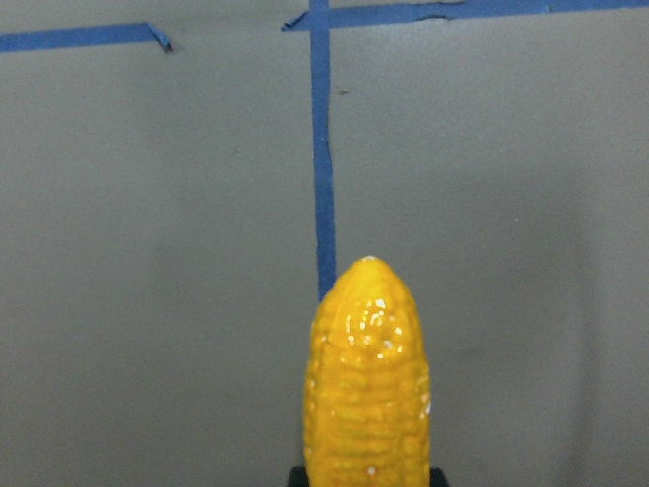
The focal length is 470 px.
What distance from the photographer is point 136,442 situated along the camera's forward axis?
0.834 feet

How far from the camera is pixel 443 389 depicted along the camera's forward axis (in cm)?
24.1

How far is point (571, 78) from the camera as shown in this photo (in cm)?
23.5

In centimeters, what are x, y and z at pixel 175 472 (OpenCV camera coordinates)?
(-8.1, 12.4, 25.3)

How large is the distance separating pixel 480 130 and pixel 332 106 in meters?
0.077

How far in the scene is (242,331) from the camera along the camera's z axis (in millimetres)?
249

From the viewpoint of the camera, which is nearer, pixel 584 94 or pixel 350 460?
pixel 350 460

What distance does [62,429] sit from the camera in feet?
0.845

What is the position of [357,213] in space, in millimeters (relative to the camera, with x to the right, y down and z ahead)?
(16, -15, 243)

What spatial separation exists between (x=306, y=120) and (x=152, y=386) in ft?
0.539

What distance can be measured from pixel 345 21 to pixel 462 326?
6.60 inches

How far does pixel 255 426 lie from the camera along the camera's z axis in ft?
0.816

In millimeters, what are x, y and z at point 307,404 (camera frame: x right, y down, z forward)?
(-5, 49, 143)

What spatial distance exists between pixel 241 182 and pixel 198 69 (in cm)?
6.4

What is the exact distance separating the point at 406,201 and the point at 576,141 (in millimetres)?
90

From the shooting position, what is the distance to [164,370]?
25.2 centimetres

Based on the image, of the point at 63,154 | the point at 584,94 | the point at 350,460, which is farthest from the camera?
the point at 63,154

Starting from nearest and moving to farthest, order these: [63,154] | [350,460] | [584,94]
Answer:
[350,460] < [584,94] < [63,154]

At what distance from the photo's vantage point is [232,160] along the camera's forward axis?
0.247m

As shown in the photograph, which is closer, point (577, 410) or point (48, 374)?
point (577, 410)

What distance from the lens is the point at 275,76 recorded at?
0.804 feet

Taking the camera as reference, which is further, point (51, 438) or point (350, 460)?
point (51, 438)

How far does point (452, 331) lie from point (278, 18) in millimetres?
185
